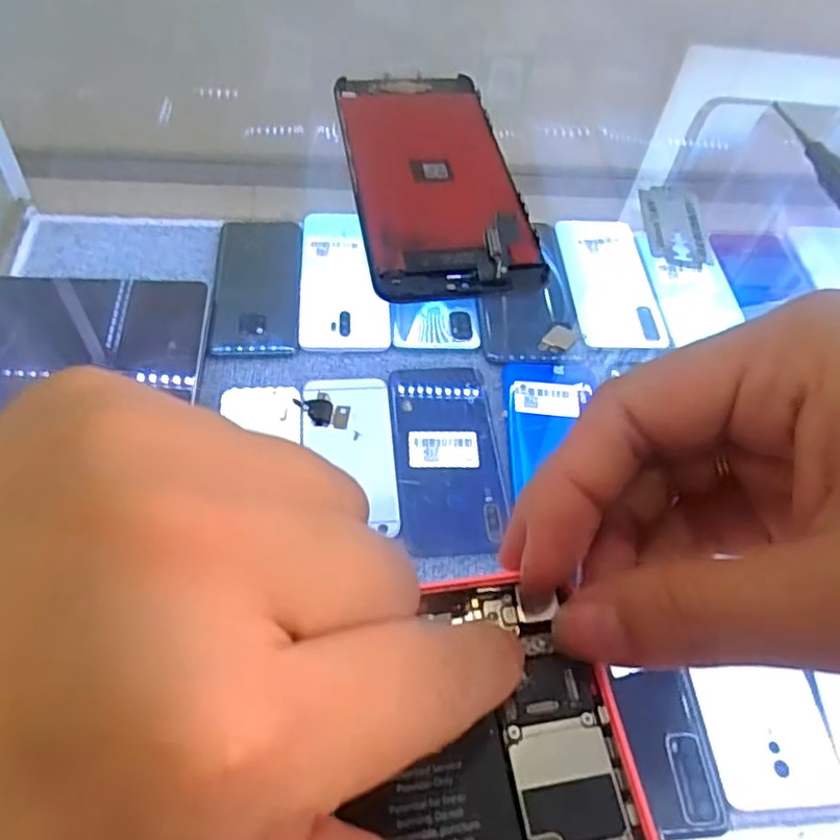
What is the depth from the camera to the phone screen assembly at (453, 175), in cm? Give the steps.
Opposite edges: (419, 77), (465, 297)
Physical size across the line of sight ≈ 7.8 cm
Size in pixels = √((465 - 419)² + (297 - 77)²) = 225 px
Focal length ≈ 670 px
Depth = focal length × physical size / size in pixels = 670 × 7.8 / 225 = 23.2 cm
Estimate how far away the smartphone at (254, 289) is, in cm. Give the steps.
Opposite edges: (256, 222), (251, 357)
Physical size across the line of sight ≈ 11.5 cm
Size in pixels = √((256 - 251)² + (357 - 222)²) = 135 px
Depth = focal length × physical size / size in pixels = 670 × 11.5 / 135 = 57.1 cm
